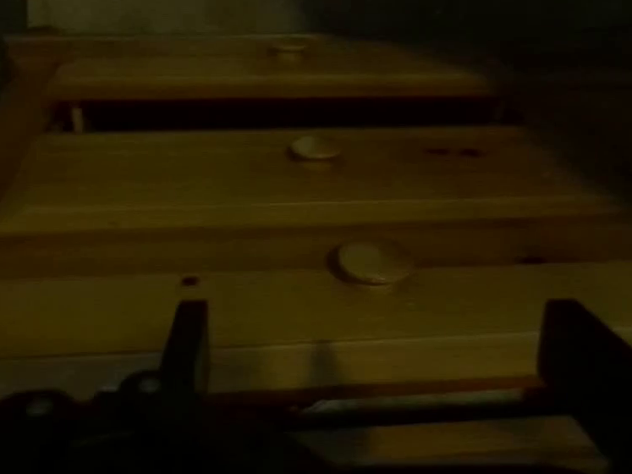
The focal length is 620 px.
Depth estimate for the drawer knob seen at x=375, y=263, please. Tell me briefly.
37.3 cm or so.
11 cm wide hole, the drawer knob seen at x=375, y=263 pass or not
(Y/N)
Y
